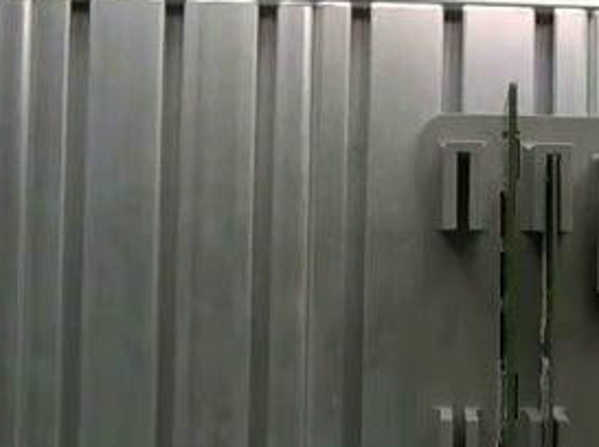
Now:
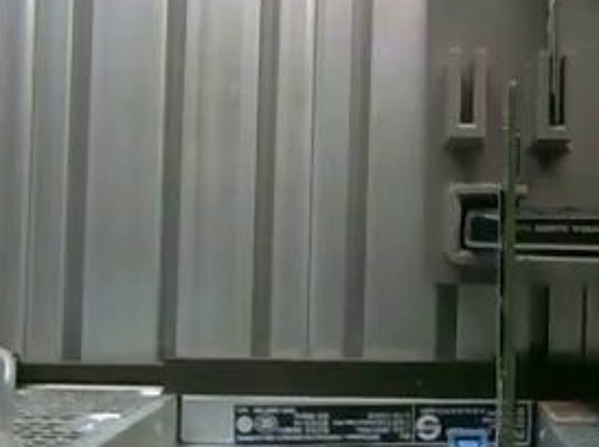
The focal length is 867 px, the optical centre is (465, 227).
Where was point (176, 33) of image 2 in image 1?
[165, 376]
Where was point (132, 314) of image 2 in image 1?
out of view
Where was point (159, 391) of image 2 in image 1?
out of view
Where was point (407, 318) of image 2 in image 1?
out of view
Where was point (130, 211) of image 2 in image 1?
out of view
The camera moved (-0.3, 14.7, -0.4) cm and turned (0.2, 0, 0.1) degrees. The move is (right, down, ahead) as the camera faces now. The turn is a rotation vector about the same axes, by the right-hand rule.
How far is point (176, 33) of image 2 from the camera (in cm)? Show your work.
Match in image 1: (165, 376)
Lens distortion: small
Without the rotation = (165, 376) rotated by (-0.2, 0, -0.1) degrees = (165, 380)
Shift in y = 380 - 33 = 347 px
Pixels from centre = 380 - 227 = 153 px
Depth = (focal length · move down - pixels from centre · move ahead) / shift = (867 · 14.7 - 153 · (-0.4)) / 347 = (12744.9 - (-61.2)) / 347 = 12806.1 / 347 = 36.9 cm
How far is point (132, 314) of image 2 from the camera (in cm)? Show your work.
Match in image 1: out of view, so can't triangulate
Depth by eye ≈ 36.4 cm
